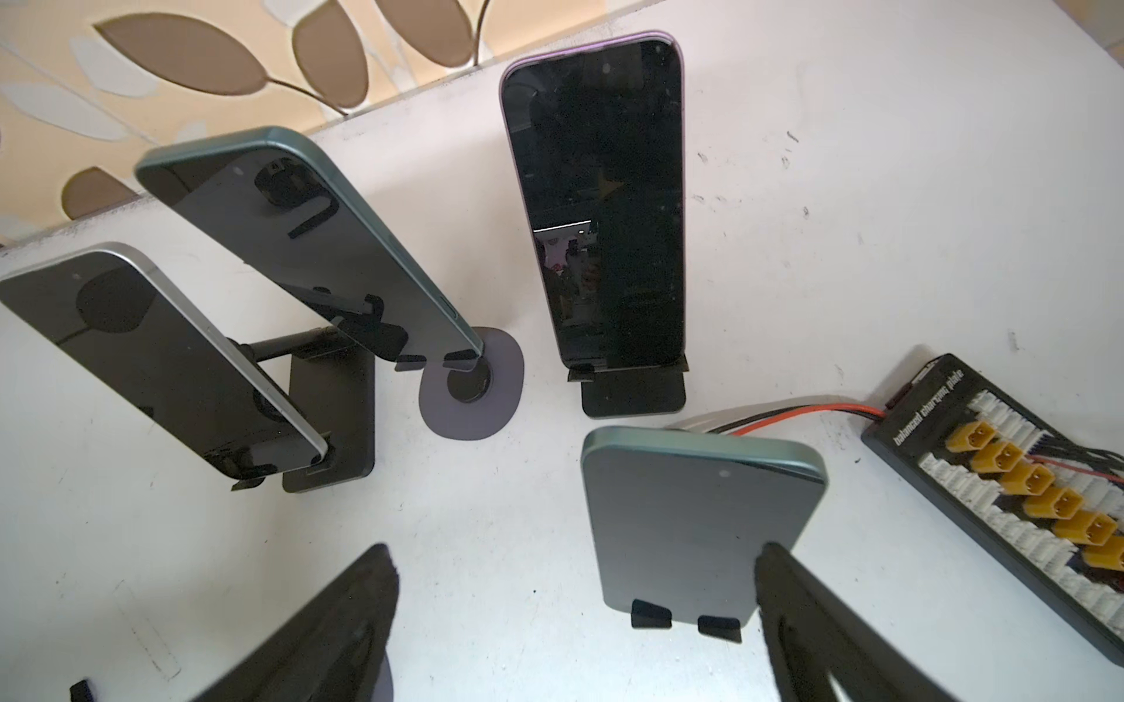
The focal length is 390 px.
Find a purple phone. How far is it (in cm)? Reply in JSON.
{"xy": [590, 100], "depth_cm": 15.1}
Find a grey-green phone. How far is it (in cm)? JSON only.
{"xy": [255, 186], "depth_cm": 13.4}
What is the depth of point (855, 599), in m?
0.216
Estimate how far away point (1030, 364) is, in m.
0.236
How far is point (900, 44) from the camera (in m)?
0.327
